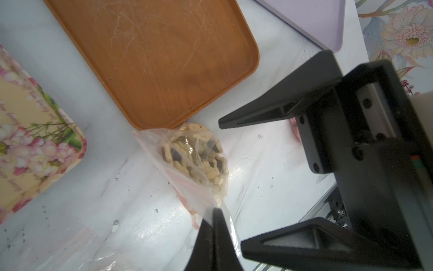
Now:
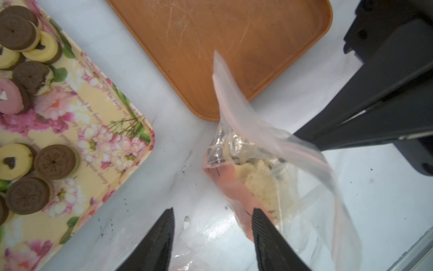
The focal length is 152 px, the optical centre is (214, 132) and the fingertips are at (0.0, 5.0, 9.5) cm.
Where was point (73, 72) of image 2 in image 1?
out of view
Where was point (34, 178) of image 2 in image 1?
out of view
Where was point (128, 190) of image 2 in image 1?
[49, 197]
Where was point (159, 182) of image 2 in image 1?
[88, 188]
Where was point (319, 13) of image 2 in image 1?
[251, 54]
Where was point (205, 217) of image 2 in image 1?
[135, 220]
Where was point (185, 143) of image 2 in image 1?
[122, 151]
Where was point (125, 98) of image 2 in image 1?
[53, 103]
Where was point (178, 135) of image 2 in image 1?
[115, 143]
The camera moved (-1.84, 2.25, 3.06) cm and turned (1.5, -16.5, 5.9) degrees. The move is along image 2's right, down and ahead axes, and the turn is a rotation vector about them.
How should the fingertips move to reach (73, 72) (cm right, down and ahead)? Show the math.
Same point in image 1: out of view, so can't triangulate
Depth ~ 15.7 cm
Right of the camera ~ -14.6 cm
Down from the camera ~ -5.8 cm
From the fingertips = (right, down, depth) - fingertips = (-14.6, -5.8, 15.7) - (0.0, 5.0, 9.5) = (-14.6, -10.8, 6.2) cm
Between the fingers? no
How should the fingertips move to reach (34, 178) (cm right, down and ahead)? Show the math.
Same point in image 1: out of view, so can't triangulate
Depth ~ 13.6 cm
Right of the camera ~ -16.2 cm
Down from the camera ~ 3.9 cm
From the fingertips = (right, down, depth) - fingertips = (-16.2, 3.9, 13.6) - (0.0, 5.0, 9.5) = (-16.2, -1.1, 4.1) cm
Between the fingers? no
